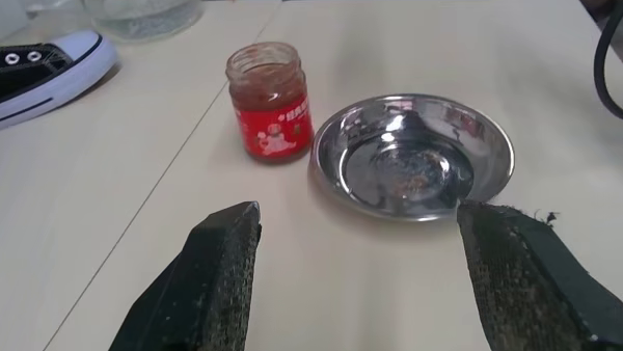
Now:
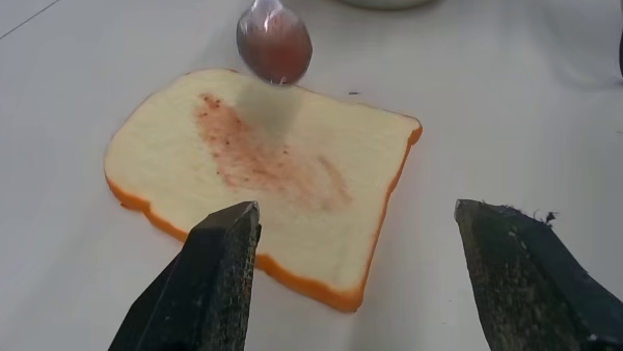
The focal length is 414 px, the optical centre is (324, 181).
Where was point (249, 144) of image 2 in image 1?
out of view
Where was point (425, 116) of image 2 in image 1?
out of view
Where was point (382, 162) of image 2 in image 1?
out of view
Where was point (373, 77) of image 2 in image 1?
[476, 339]
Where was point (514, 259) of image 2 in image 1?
on the gripper
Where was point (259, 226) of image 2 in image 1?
on the gripper
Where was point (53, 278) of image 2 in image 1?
out of view
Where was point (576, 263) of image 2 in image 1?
on the gripper
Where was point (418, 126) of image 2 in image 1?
out of view
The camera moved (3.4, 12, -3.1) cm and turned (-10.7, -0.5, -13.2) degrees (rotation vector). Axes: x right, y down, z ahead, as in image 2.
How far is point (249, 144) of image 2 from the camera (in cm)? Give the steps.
Match in image 1: out of view, so can't triangulate
Depth by eye ≈ 20.1 cm
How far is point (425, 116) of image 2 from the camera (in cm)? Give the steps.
Match in image 1: out of view, so can't triangulate
Depth by eye ≈ 23.4 cm
